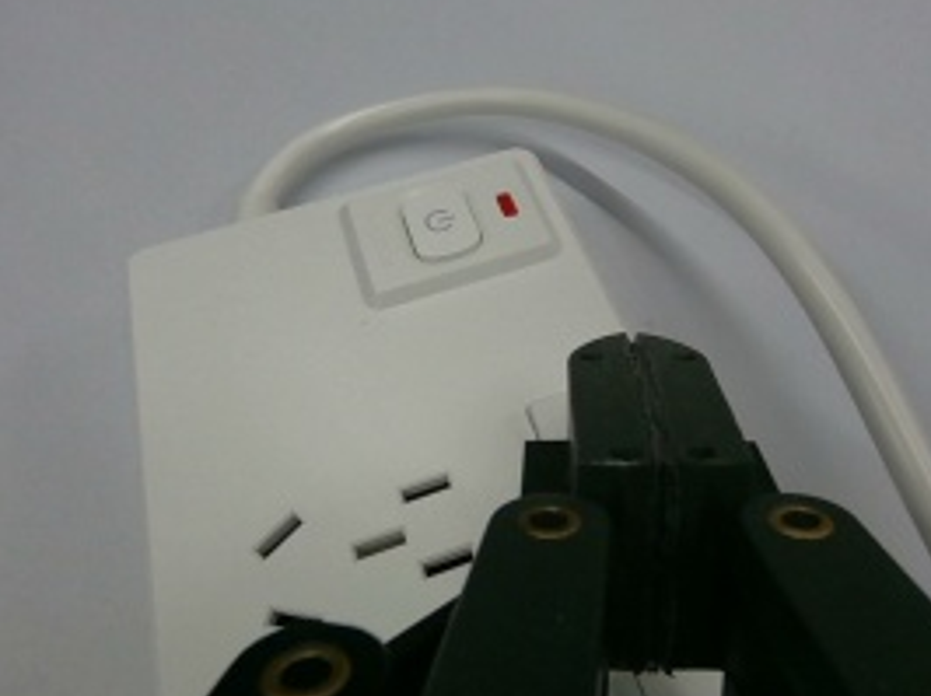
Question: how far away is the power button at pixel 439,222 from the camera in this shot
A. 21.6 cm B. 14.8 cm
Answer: B

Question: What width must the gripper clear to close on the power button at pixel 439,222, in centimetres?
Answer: 1.2 cm.

